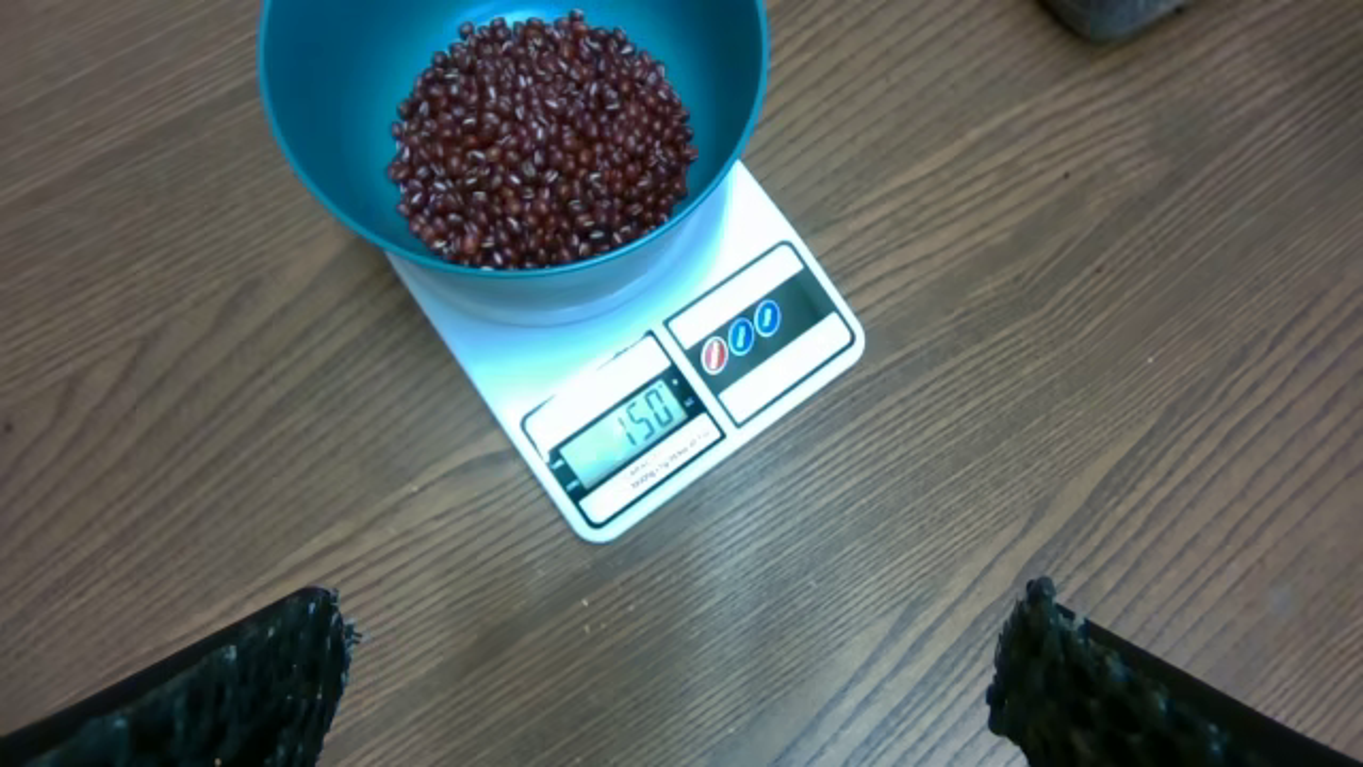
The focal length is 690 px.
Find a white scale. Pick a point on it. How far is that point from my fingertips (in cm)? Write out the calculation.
Where the fingertips would meet: at (677, 630), depth ≈ 9.5 cm
White scale: at (631, 393), depth ≈ 29.4 cm
Ahead = object depth - fingertip depth = 29.4 - 9.5 = 19.9 cm
Right of the fingertips ≈ -2.2 cm
Down from the fingertips ≈ -3.0 cm
Straight-line distance = √(ahead² + right² + down²) = √(19.9² + (-2.2)² + (-3.0)²) = 20.2 cm
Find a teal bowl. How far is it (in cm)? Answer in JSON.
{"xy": [348, 50], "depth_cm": 26.0}
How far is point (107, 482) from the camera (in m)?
0.29
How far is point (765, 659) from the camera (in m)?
0.29
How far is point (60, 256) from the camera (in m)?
0.31
